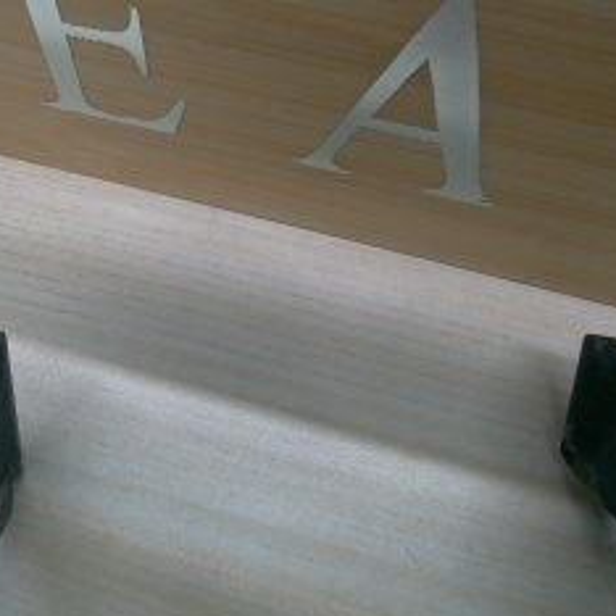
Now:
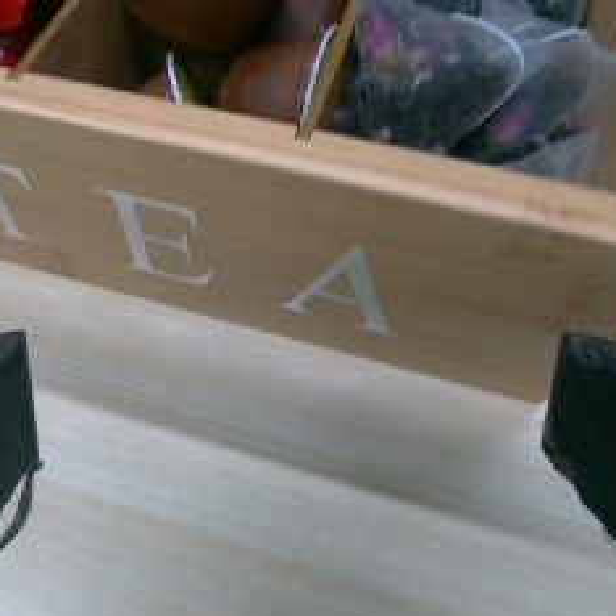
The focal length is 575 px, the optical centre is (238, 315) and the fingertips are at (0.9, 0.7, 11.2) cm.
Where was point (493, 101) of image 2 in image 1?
out of view
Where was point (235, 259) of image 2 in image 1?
[225, 62]
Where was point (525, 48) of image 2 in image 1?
out of view
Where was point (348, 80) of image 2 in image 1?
out of view
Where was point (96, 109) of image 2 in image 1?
out of view
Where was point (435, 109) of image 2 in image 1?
out of view
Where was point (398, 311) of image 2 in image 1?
[509, 153]
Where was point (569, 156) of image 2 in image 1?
out of view
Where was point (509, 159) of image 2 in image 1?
out of view
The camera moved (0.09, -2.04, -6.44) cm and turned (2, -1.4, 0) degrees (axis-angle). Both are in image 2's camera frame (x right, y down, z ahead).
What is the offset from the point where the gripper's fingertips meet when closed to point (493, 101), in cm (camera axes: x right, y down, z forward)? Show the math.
Match in image 1: out of view, so can't triangulate
Estimated depth: about 15.1 cm
Right of the camera = (x - centre x) * depth / focal length = (493 - 238) * 15.1 / 575 = 6.7 cm
Down from the camera = (y - centre y) * depth / focal length = (101 - 315) * 15.1 / 575 = -5.6 cm
Offset = (right, down, depth) - fingertips = (6.7, -5.6, 15.1) - (0.9, 0.7, 11.2) = (5.8, -6.3, 3.9) cm
Between the fingers? no
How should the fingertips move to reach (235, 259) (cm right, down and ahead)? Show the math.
Match in image 1: (225, 62)
Lens distortion: small
With the camera's turn undone = (225, 62) rotated by (-2, 1.4, 0) degrees = (239, 86)
Disparity in y = 86 - 259 = -173 px
Pixels from centre = 86 - 315 = -229 px
Depth = (focal length * move down - pixels from centre * move ahead) / disparity = (575 * (-2.04) - (-229) * (-6.44)) / (-173) = (-1173 - 1474.76) / (-173) = -2647.76 / (-173) = 15.3 cm
Right of the camera = (x - centre x) * depth / focal length = (235 - 238) * 15.3 / 575 = -0.1 cm
Down from the camera = (y - centre y) * depth / focal length = (259 - 315) * 15.3 / 575 = -1.5 cm
Offset = (right, down, depth) - fingertips = (-0.1, -1.5, 15.3) - (0.9, 0.7, 11.2) = (-1.0, -2.2, 4.1) cm
Between the fingers? no
